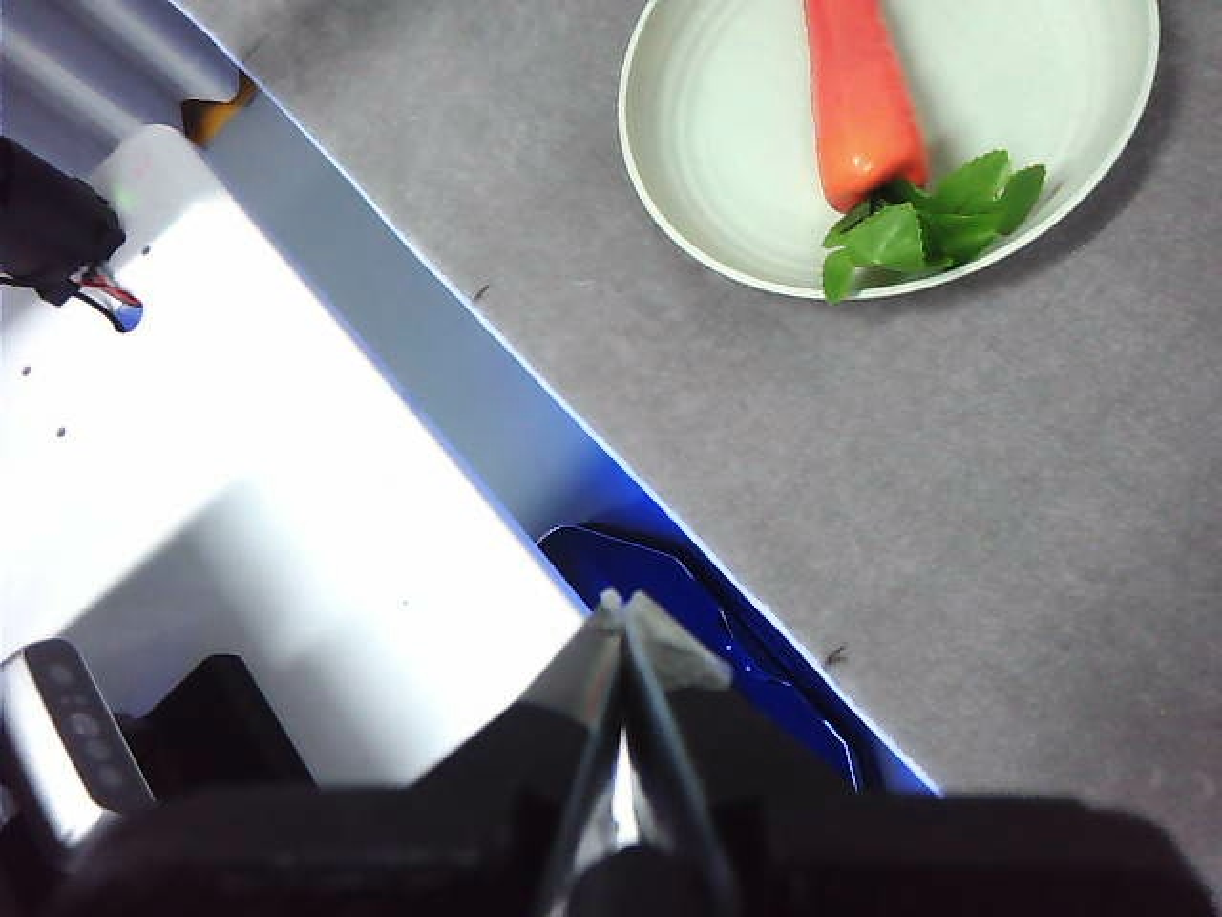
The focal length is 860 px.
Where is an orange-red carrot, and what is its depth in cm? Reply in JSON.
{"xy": [867, 134], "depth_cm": 30.7}
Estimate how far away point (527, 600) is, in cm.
34.6
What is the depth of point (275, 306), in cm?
42.3
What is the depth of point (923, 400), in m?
0.318
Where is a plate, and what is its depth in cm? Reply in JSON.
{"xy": [1045, 81], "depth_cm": 32.9}
